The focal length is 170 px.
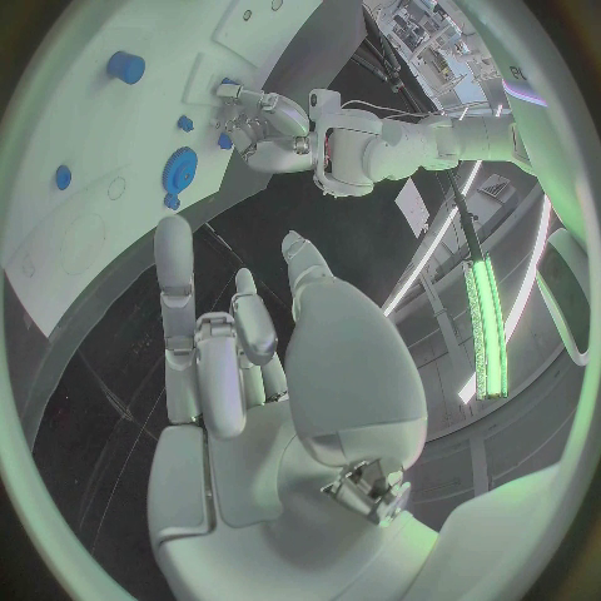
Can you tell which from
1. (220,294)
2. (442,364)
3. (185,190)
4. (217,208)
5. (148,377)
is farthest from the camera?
(442,364)

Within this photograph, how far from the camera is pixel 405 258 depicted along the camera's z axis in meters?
1.08

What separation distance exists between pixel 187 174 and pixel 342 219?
0.95 meters

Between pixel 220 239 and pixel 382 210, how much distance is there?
3.401 ft

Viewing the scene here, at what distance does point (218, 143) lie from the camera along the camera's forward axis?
0.751 ft

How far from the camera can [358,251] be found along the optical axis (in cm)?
105.4

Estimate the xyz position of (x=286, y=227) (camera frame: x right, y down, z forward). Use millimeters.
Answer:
(-54, -351, 975)

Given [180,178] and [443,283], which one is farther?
[443,283]

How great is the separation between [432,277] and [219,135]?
3806 mm

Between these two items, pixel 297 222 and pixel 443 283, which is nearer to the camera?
pixel 297 222

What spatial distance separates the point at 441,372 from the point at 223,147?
3.35 meters

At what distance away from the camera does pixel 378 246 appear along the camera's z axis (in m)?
1.05

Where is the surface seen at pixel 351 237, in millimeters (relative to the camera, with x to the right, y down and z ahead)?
(361, -325, 1024)

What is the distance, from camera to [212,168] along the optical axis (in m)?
0.27

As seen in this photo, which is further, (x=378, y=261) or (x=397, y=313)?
(x=397, y=313)

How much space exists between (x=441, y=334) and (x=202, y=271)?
3328 mm

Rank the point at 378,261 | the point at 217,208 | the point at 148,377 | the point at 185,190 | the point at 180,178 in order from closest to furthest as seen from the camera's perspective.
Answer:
1. the point at 180,178
2. the point at 185,190
3. the point at 217,208
4. the point at 148,377
5. the point at 378,261

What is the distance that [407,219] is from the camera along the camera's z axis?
99.6cm

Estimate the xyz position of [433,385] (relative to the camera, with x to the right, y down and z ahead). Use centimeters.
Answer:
(229.6, 112.4, 210.3)

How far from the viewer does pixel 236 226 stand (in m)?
0.94

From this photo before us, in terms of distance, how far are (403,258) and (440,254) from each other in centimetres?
266.6

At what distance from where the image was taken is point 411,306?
2.80m

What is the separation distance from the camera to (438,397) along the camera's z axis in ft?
6.36
